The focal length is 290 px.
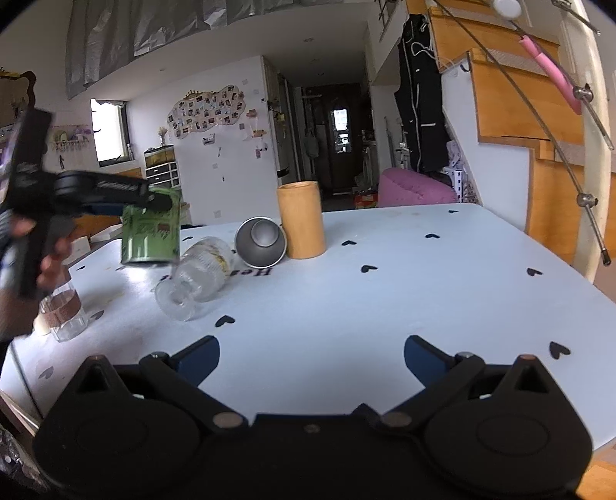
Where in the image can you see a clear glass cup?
(196,277)

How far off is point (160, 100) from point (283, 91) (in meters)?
1.482

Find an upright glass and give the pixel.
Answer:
(64, 315)

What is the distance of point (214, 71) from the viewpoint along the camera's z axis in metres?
2.276

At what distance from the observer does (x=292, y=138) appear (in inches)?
135.06

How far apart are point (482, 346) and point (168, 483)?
26.6cm

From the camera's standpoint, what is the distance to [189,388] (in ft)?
0.223

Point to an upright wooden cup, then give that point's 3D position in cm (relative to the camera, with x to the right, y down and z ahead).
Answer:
[301, 219], at (-2.2, -7.5, 44.5)

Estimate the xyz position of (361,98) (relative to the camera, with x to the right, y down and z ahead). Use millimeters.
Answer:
(720, -2666, 3931)

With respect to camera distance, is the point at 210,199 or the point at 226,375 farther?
the point at 210,199

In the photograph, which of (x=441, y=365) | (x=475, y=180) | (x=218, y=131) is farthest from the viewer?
(x=218, y=131)

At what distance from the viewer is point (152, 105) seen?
2.423 m

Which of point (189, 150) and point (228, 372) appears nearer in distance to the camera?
point (228, 372)

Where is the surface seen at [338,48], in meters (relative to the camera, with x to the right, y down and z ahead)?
(0.229, -2.182, 2.240)

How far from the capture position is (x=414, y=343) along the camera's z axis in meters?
0.116

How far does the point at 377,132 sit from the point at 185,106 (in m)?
1.981

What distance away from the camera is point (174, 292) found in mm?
322

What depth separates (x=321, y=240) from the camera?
47.3 centimetres

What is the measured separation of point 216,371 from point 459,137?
0.850 metres

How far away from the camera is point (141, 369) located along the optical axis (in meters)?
0.076
